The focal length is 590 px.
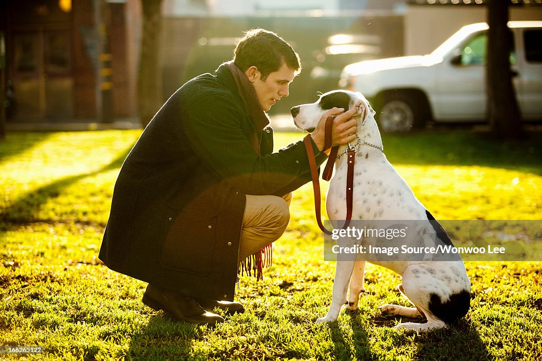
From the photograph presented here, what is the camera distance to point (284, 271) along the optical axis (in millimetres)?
4645

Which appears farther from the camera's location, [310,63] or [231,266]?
[310,63]

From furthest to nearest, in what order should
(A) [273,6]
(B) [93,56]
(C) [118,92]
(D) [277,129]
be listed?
1. (A) [273,6]
2. (C) [118,92]
3. (B) [93,56]
4. (D) [277,129]

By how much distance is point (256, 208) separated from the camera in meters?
3.50

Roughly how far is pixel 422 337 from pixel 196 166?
1.61 metres

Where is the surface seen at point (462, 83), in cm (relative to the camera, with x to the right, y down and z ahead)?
(390, -197, 1208)

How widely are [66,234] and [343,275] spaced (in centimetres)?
333

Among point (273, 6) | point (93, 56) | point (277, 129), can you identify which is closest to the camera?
point (277, 129)

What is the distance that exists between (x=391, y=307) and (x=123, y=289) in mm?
1826

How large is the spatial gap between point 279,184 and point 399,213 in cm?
71

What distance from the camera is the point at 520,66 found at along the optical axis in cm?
1206

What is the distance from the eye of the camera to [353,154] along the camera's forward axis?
11.7 feet

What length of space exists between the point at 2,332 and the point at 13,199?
4.04 metres

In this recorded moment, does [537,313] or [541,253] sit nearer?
[537,313]

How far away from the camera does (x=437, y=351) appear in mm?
3123

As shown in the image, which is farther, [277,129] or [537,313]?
[277,129]

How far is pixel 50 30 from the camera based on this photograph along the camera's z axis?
19750mm

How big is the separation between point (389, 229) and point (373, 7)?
96.2 ft

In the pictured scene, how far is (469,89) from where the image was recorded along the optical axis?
39.8 feet

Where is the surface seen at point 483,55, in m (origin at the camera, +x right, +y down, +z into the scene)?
(4.39, -2.59, 12.25)

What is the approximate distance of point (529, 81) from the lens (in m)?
12.0

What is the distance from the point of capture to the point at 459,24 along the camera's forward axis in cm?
2091

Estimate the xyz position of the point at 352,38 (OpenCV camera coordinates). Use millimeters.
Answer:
(2814, -4931, 20547)
